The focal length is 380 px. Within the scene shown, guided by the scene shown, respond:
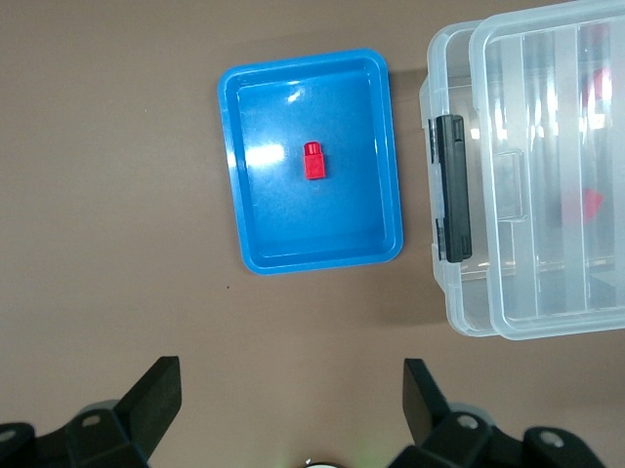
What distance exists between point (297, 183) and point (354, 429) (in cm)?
46.2

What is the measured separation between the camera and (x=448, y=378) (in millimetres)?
679

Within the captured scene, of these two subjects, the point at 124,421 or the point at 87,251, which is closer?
the point at 124,421

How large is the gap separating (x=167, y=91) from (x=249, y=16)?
0.584 ft

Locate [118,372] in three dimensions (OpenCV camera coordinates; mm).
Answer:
(-362, 248, 691)

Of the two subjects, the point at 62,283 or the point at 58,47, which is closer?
the point at 58,47

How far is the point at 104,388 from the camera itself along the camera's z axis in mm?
697

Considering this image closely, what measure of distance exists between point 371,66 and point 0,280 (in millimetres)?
737

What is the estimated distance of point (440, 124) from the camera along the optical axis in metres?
0.448

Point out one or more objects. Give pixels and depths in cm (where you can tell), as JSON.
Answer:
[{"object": "blue tray", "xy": [232, 175], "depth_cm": 61.1}, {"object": "red block", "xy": [313, 161], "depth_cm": 59.2}, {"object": "clear box", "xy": [444, 283]}]

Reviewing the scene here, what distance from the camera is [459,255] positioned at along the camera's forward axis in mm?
475

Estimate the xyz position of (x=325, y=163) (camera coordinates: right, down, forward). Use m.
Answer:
(0.017, -0.124, 0.625)

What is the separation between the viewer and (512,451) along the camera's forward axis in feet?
0.325

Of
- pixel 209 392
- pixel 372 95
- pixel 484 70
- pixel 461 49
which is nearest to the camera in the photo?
pixel 484 70

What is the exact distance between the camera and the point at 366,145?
0.619 meters

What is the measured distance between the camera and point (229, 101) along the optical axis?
596 millimetres

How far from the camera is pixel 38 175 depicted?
0.639 metres

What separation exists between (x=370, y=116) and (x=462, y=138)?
0.195 m
